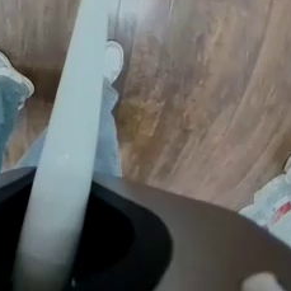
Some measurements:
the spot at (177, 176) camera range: 1127 mm
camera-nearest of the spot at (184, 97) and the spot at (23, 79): the spot at (23, 79)
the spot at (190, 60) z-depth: 681 mm
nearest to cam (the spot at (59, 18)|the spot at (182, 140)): the spot at (59, 18)
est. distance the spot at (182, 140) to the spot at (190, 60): 377 mm
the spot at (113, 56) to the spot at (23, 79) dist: 355 mm
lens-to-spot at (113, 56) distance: 592 mm
